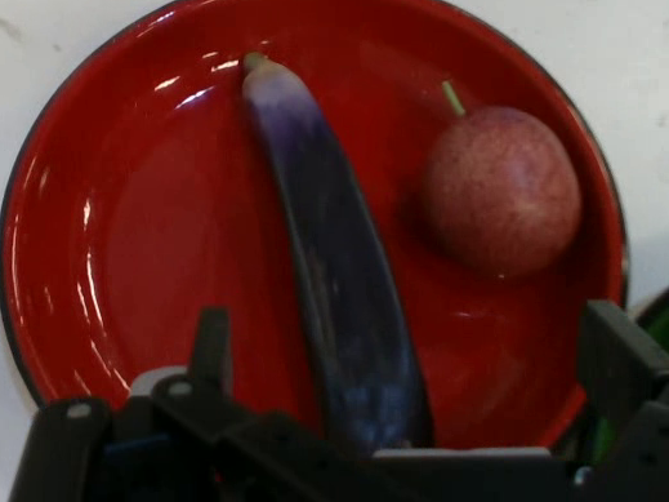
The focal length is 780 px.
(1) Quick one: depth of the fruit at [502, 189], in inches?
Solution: Approx. 11.2 in
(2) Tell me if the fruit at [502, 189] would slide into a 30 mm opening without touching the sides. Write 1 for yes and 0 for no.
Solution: 0
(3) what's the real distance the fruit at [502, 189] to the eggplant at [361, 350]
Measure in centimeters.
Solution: Approx. 7.8 cm
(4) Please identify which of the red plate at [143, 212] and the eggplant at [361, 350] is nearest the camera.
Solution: The eggplant
